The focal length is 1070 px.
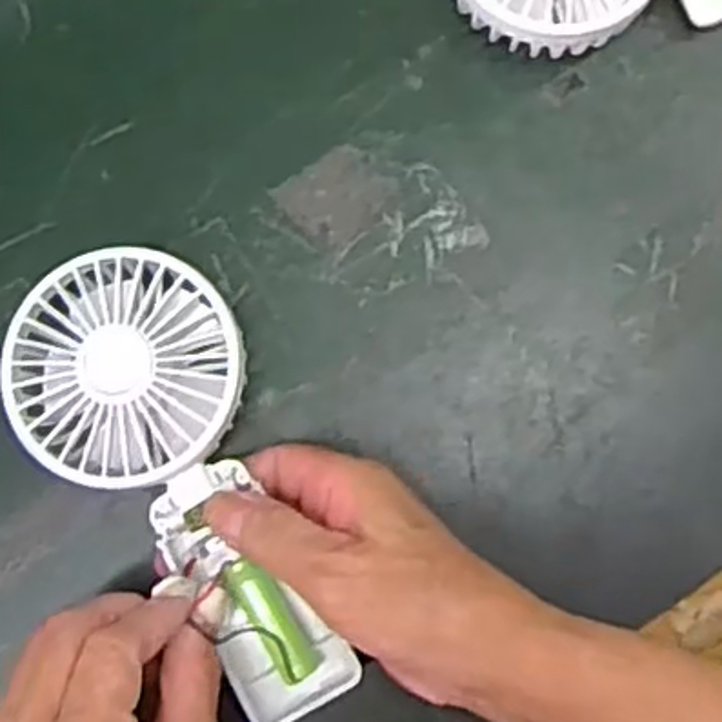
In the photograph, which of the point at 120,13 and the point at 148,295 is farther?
the point at 120,13

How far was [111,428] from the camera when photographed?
0.391 metres

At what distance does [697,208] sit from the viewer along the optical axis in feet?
1.442

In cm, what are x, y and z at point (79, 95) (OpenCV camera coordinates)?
(-12.0, -11.3, 44.9)

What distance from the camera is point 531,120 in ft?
1.456

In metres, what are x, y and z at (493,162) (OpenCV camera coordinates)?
(0.055, -0.083, 0.442)

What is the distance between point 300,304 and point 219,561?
10.9cm

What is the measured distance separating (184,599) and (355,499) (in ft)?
0.232

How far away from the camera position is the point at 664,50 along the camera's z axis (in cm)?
44.3

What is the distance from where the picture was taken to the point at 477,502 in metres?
0.426

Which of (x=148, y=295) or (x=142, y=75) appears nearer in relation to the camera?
(x=148, y=295)

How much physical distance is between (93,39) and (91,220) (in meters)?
0.081

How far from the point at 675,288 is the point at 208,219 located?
0.634ft

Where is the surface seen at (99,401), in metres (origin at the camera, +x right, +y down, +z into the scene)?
(-0.095, 0.014, 0.390)

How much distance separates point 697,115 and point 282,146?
173 mm

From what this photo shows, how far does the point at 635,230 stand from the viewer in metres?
0.437

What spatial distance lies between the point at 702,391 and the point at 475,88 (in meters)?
0.155

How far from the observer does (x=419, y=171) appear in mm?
440

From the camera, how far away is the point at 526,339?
0.433 metres

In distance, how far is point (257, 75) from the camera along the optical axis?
45.0cm
